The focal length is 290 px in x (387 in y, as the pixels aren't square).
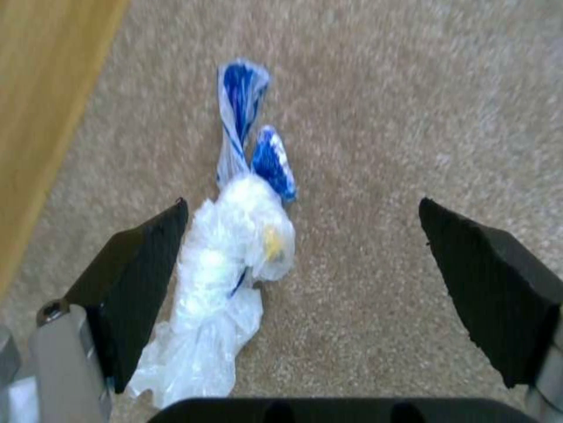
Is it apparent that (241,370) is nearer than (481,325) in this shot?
No

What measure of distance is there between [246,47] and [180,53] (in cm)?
6.2

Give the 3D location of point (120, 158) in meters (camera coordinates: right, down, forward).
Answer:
(-0.147, -0.034, 0.256)

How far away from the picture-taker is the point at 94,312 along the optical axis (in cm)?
6.6

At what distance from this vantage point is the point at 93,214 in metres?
0.257

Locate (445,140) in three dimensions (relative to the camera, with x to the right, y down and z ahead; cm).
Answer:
(11.4, -3.6, 19.6)

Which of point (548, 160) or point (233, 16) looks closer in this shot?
point (548, 160)

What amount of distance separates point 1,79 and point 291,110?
21.1 cm

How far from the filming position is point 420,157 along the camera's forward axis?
0.655 feet

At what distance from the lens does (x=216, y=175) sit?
9.16 inches

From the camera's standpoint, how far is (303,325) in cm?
21.1

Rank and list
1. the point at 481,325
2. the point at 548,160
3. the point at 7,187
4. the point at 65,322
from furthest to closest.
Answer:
the point at 7,187 > the point at 548,160 > the point at 481,325 > the point at 65,322

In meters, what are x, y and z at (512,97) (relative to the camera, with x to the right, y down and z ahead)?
(0.155, -0.055, 0.187)

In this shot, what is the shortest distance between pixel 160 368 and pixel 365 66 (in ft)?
0.721

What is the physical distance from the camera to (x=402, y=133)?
0.204 m

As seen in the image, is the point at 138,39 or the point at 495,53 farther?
the point at 138,39

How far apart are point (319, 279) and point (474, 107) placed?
14.1 centimetres

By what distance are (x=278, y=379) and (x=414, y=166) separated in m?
0.154

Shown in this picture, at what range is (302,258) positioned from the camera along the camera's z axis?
0.704ft

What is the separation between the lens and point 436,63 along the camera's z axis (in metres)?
0.201

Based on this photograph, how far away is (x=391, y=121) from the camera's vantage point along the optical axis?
0.207 m

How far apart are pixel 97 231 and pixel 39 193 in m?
0.058

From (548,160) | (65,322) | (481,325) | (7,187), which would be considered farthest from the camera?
(7,187)
